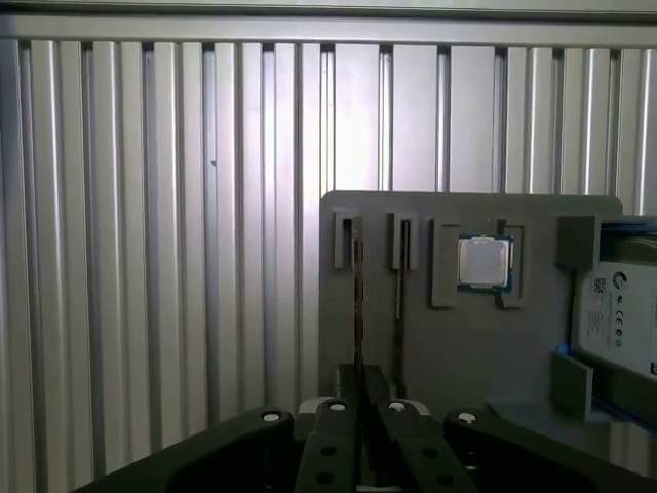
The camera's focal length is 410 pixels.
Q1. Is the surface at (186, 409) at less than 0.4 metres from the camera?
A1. yes

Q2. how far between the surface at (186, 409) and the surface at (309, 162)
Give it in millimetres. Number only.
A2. 190

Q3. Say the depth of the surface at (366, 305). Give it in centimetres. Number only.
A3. 27.2

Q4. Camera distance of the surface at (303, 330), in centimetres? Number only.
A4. 27.8

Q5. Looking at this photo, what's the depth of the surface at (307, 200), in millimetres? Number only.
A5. 274

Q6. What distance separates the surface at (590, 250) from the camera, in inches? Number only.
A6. 9.4

